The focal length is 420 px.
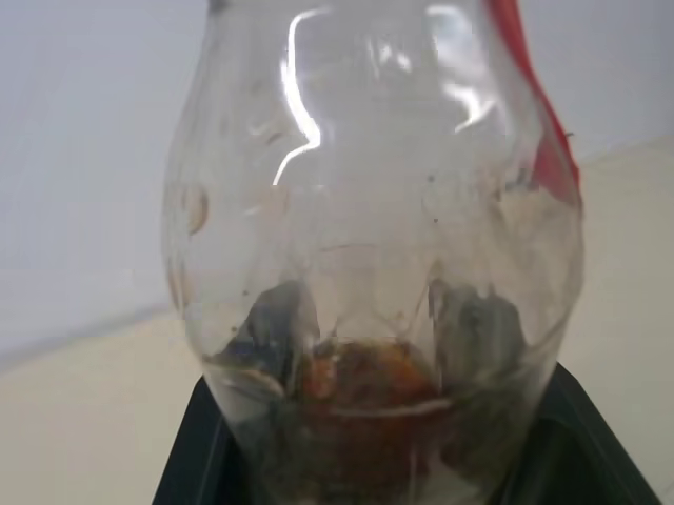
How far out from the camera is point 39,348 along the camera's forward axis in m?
0.444

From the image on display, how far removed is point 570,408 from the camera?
0.072 metres
